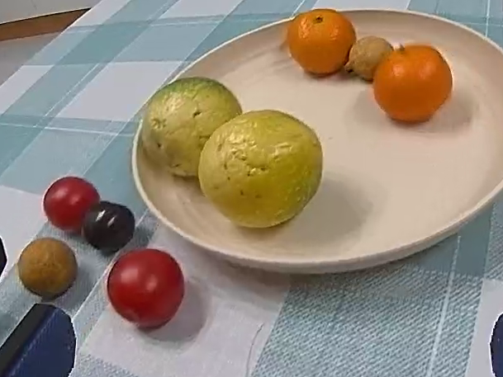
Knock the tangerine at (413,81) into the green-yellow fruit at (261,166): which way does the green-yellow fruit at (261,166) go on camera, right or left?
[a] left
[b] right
a
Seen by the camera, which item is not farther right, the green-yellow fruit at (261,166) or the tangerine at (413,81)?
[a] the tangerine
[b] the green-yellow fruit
b
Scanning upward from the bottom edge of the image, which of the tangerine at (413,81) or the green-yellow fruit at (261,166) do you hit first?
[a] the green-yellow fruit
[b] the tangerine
a
